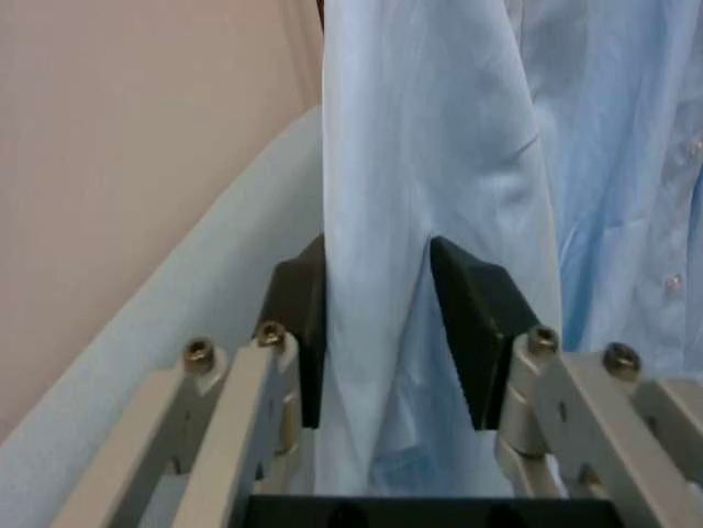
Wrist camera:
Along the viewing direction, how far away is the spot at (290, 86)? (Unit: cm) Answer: 85.0 cm
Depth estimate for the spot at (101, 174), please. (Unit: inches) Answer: 18.4 in
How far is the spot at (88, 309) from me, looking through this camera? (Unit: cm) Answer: 45.3 cm
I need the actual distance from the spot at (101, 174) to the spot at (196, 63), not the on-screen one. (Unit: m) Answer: 0.229 m
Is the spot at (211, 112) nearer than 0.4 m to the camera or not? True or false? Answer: False
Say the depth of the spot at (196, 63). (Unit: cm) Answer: 60.6 cm
